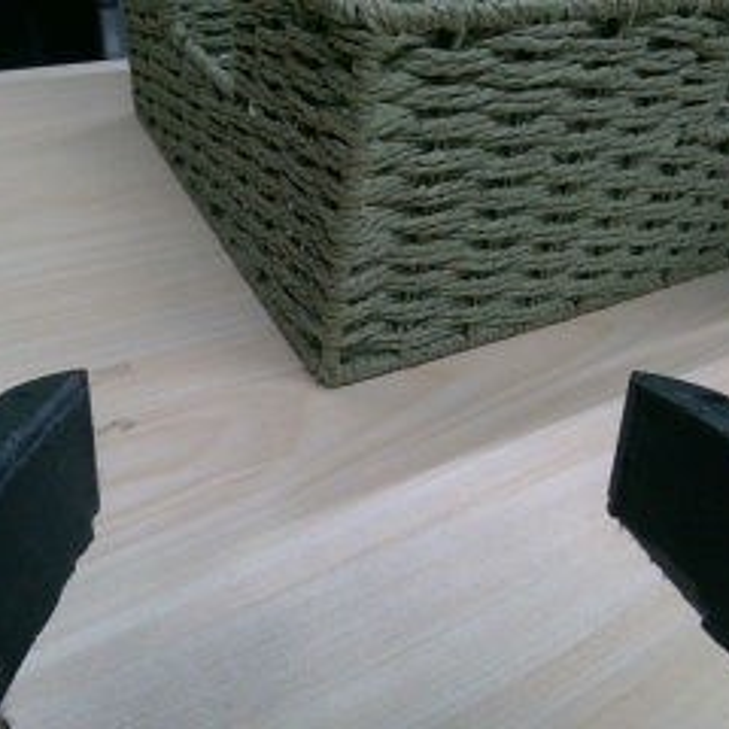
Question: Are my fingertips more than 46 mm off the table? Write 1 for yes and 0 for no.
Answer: 1

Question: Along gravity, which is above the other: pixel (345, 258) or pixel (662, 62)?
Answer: pixel (662, 62)

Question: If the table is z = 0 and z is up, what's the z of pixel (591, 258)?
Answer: approximately 29 mm

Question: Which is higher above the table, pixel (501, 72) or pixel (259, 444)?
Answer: pixel (501, 72)

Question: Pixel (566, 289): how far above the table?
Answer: approximately 17 mm

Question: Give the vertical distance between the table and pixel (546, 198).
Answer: approximately 59 mm

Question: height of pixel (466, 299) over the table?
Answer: approximately 26 mm

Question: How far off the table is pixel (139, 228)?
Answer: approximately 0 mm

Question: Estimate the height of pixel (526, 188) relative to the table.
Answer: approximately 64 mm

